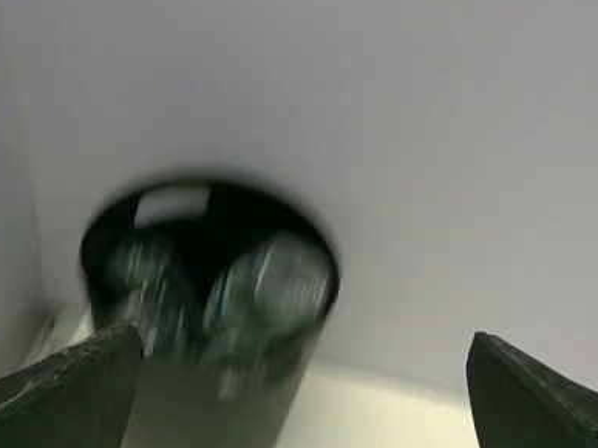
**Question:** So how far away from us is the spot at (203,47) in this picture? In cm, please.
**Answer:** 49.1

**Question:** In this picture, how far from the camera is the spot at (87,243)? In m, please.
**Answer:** 0.459

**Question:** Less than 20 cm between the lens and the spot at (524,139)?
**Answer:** No.

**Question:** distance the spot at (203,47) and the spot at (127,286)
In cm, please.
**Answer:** 19.6

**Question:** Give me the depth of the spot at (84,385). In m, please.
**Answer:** 0.117

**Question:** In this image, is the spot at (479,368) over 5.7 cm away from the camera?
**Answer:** Yes.

